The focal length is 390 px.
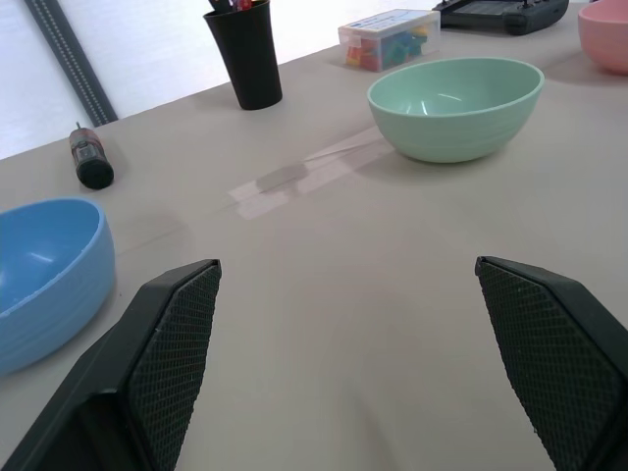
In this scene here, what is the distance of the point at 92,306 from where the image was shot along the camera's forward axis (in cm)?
23.0

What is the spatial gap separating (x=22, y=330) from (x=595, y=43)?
54.3 centimetres

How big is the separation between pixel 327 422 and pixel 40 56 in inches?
33.33

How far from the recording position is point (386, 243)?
0.856 feet

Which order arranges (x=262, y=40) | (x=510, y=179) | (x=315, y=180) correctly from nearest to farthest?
1. (x=510, y=179)
2. (x=315, y=180)
3. (x=262, y=40)

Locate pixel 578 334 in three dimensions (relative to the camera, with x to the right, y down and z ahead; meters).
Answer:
(0.045, 0.016, 0.065)

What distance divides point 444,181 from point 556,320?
0.813 feet

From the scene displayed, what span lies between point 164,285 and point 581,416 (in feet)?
0.259

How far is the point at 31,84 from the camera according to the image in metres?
0.716

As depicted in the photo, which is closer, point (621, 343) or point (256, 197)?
point (621, 343)

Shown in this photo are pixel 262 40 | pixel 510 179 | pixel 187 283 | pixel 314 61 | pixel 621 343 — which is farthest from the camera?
pixel 314 61

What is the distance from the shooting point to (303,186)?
0.348 m

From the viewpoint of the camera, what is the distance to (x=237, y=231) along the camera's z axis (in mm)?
314

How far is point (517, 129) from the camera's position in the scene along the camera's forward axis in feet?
0.958

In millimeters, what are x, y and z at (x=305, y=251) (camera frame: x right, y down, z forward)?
(-6, 10, 274)

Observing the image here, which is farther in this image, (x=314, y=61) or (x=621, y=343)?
(x=314, y=61)

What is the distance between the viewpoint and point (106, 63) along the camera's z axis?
748 millimetres

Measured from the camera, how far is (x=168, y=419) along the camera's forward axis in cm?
6.7

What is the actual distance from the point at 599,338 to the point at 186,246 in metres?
0.290

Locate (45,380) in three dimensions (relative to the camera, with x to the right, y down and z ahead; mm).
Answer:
(-159, 85, 226)

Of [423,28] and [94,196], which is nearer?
[94,196]

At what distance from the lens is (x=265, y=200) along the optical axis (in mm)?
344

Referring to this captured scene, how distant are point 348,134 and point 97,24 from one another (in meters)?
0.602
